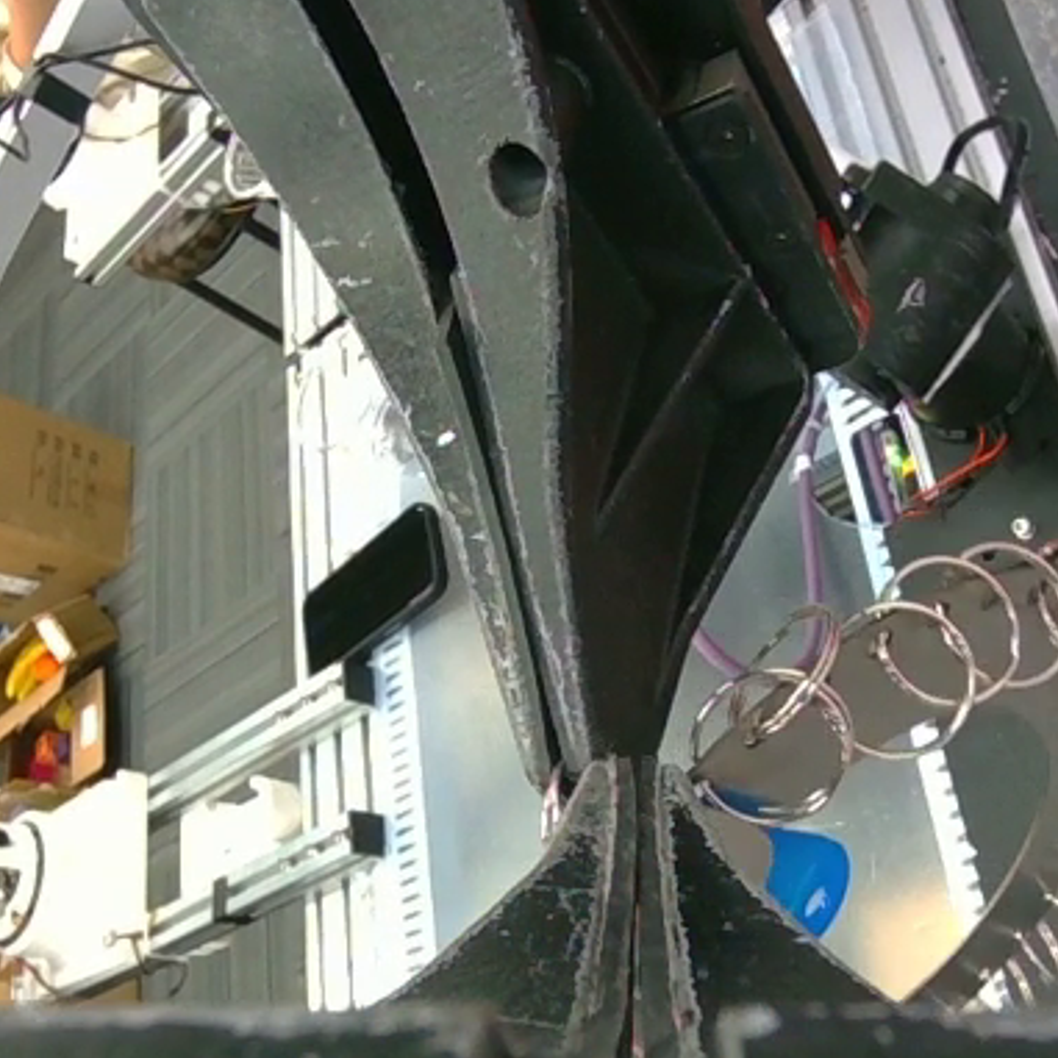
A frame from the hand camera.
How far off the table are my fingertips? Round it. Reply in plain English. The tips are 40 centimeters up.
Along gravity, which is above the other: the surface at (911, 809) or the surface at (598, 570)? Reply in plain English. It's the surface at (598, 570).
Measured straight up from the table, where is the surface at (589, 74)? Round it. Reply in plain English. It's 41 centimeters up.
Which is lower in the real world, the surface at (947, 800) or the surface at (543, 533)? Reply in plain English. It's the surface at (947, 800).
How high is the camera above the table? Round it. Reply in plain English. The camera is at 51 centimeters.
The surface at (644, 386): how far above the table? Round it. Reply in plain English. It's 39 centimeters up.
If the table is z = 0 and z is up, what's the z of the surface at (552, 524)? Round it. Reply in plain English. It's 41 centimeters up.
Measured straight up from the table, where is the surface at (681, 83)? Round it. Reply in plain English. It's 40 centimeters up.
